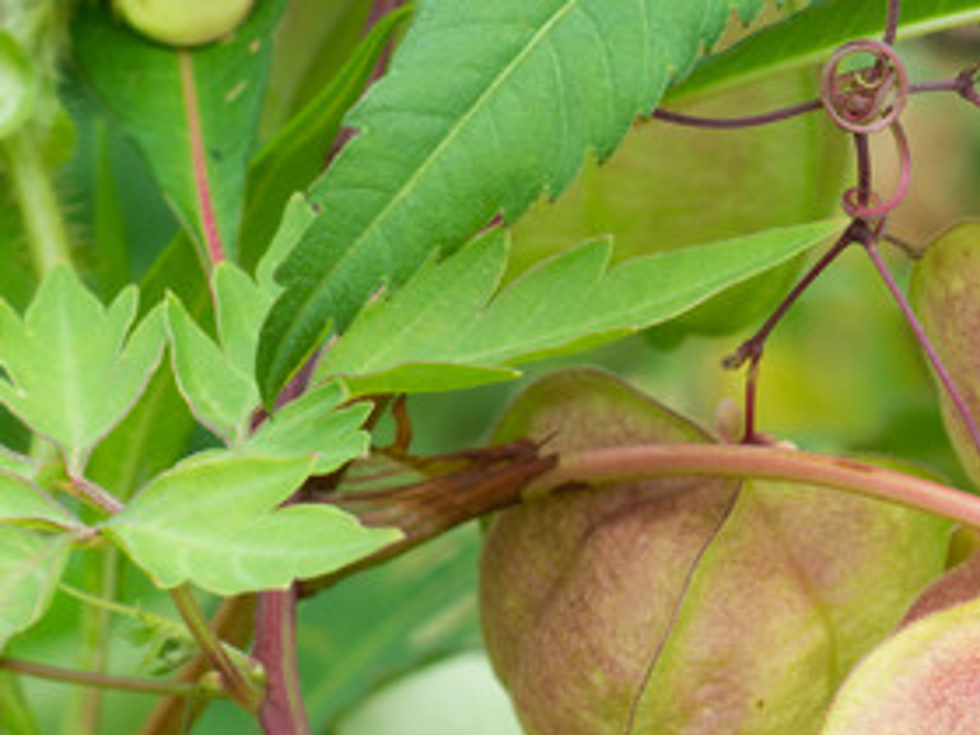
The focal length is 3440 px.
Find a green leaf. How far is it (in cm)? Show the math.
Pixel: (537, 306)
Edges: (323, 358), (838, 229)
Size in the image = √((838 − 323)² + (358 − 229)²) = 531 px
Actual size ≈ 3.1 cm
Distance from the camera = focal length × actual size / size in the image = 3440 × 3.1 / 531 = 20.1 cm
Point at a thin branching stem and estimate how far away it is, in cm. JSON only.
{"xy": [943, 376], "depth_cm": 21.1}
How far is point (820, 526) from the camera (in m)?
0.219
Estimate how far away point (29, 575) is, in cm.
19.4
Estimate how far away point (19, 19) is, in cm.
23.6
